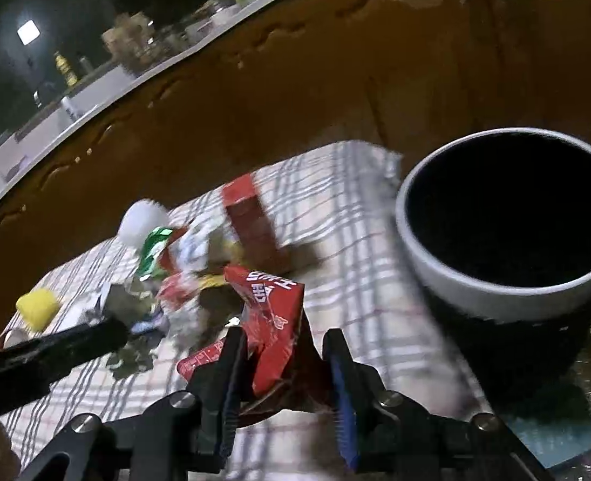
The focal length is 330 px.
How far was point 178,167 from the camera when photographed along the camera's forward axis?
4.945ft

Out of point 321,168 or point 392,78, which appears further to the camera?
point 392,78

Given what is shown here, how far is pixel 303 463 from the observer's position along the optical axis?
0.157 meters

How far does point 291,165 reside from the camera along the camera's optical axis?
1.514 ft

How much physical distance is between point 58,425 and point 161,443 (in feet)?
1.105

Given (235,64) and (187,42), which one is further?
(187,42)

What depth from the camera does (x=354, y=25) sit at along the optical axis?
64.0cm

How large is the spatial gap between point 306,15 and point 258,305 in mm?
857

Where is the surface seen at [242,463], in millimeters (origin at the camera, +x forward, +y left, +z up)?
(170, 32, -137)

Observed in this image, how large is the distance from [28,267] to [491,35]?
73.66 inches

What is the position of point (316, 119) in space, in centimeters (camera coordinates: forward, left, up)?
(104.7, -7.0, 39.8)

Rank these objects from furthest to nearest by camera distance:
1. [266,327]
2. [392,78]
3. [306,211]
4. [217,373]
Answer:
[392,78] > [306,211] > [266,327] > [217,373]

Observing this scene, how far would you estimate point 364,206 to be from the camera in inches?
12.10

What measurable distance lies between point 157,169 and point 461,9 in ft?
4.584

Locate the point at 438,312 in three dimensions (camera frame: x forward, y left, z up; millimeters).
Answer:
(211, -99, -48)

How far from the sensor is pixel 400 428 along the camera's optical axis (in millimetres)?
66

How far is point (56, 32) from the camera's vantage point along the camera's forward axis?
1.405 m

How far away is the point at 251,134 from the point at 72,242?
1.016m

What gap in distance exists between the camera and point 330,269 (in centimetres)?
27.4

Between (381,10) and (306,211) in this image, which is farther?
(381,10)

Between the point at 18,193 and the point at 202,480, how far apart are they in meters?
1.583

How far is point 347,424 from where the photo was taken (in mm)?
73

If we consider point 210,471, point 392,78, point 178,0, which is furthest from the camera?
point 178,0
